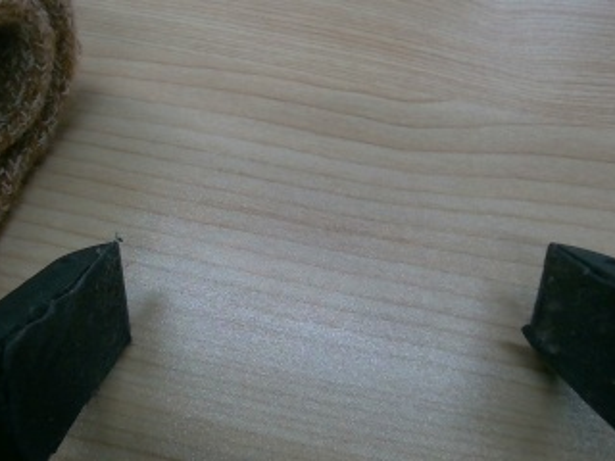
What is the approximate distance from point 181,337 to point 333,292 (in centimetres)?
3.7

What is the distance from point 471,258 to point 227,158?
0.229 ft

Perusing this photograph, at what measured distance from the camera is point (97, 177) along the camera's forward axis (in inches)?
4.42

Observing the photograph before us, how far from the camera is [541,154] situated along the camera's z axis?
12.2 cm

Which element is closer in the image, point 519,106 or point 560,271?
point 560,271

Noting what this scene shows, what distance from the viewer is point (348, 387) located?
0.298 feet

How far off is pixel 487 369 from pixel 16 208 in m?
0.123

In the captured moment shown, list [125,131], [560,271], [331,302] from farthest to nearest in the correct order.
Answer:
[125,131] → [331,302] → [560,271]

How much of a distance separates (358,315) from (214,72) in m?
0.089

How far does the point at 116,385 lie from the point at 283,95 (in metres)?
0.092

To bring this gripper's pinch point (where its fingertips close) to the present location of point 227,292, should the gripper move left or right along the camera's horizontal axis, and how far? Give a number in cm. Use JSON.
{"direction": "left", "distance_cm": 2.3}

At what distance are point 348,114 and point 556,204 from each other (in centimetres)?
6.2

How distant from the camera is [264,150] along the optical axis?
118 millimetres

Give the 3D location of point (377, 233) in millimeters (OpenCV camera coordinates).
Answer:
(18, 1, 108)

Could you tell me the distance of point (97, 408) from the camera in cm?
8.6

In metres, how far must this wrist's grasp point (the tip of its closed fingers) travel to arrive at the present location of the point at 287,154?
0.030

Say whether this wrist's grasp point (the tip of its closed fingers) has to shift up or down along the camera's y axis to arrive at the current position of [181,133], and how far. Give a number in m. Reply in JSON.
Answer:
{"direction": "up", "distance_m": 0.035}

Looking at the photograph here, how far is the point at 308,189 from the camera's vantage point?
0.371 ft

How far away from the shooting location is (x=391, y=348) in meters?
0.095

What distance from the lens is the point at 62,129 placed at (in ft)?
0.392

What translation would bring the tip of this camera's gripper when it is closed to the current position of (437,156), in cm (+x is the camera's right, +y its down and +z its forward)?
(3.2, -2.7, 0.7)

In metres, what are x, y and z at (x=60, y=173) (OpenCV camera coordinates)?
(-0.068, -0.016, 0.112)

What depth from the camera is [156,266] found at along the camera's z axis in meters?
0.101

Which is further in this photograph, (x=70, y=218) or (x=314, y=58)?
(x=314, y=58)

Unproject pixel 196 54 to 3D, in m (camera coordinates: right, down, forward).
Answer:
(-0.036, -0.058, 0.135)

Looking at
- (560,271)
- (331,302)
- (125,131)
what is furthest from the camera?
(125,131)

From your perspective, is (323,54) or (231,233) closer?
(231,233)
